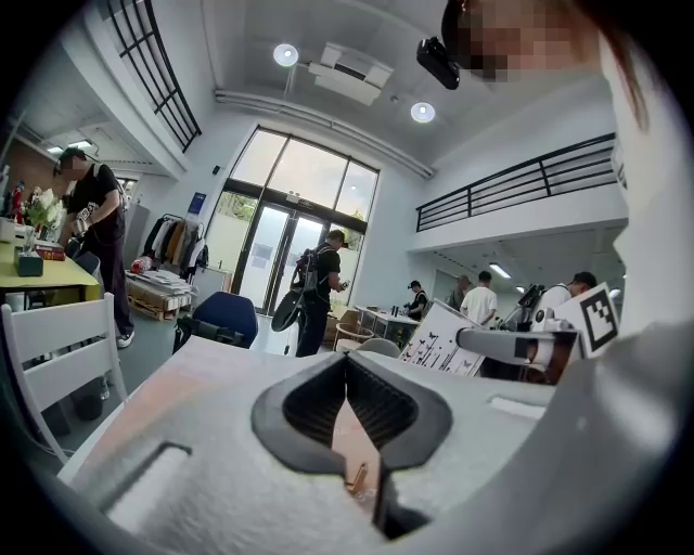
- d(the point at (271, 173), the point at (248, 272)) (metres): 2.3
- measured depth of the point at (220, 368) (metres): 0.4
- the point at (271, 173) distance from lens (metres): 3.3
